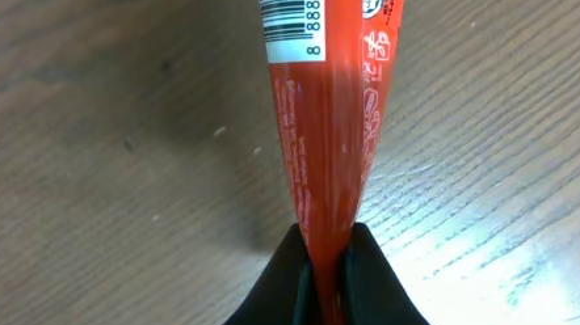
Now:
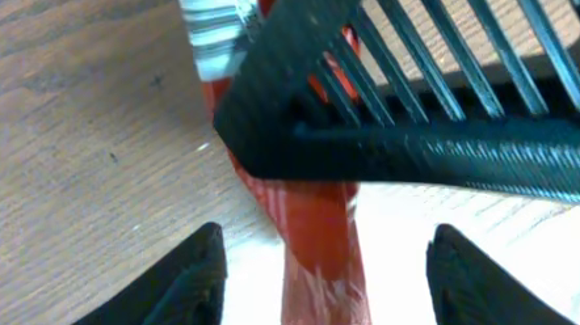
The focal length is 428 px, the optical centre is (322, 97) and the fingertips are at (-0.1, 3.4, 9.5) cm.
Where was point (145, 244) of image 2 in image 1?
[164, 235]
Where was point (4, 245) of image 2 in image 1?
[26, 240]
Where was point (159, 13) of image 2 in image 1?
out of view
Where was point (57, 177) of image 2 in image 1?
[72, 169]
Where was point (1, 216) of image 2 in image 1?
[21, 211]
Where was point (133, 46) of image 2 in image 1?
[140, 30]
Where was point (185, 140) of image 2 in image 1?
[201, 126]
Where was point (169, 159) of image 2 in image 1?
[186, 145]
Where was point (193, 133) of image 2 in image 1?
[208, 118]
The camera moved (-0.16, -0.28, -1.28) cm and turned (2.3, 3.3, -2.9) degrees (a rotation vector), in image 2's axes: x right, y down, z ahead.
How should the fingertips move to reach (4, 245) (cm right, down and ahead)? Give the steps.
Match in image 1: (26, 240)
Lens distortion: small
With the camera's turn undone = (26, 240) rotated by (-2.3, -3.3, 2.9) degrees = (-24, 249)
Disparity in x = -24 - 4 = -28 px
Pixels from centre = -24 - 322 = -346 px
Depth = (focal length · move right - pixels from centre · move ahead) / disparity = (428 · (-0.16) - (-346) · (-1.28)) / (-28) = (-68.48 - 442.88) / (-28) = -511.36 / (-28) = 18.3 cm
Right of the camera ≈ -13.8 cm
Down from the camera ≈ 6.4 cm
From the fingertips = (right, down, depth) - fingertips = (-13.8, 6.4, 18.3) - (-0.1, 3.4, 9.5) = (-13.7, 3.0, 8.8) cm
Would the fingertips close on that exact spot? no
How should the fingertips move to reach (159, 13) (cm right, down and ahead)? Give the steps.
Match in image 1: out of view, so can't triangulate
Estimated depth ≈ 19.1 cm
Right of the camera = (x - centre x) · depth / focal length = (159 - 322) · 19.1 / 428 = -7.3 cm
Down from the camera = (y - centre y) · depth / focal length = (13 - 97) · 19.1 / 428 = -3.7 cm
From the fingertips = (right, down, depth) - fingertips = (-7.3, -3.7, 19.1) - (-0.1, 3.4, 9.5) = (-7.2, -7.1, 9.6) cm
Would the fingertips close on that exact spot? no
